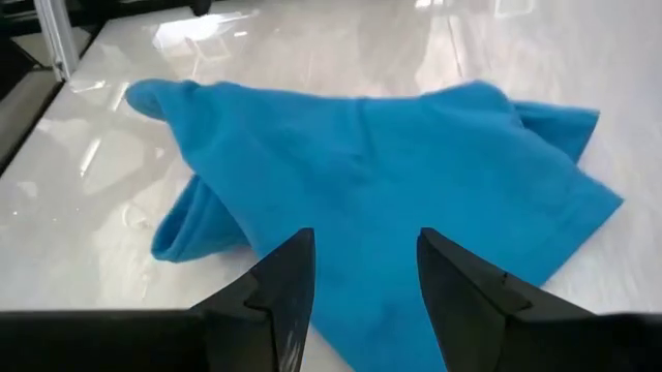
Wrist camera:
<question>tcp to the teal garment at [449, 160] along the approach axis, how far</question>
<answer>11.2 cm.</answer>
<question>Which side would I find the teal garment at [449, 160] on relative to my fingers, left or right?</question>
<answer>Right.</answer>
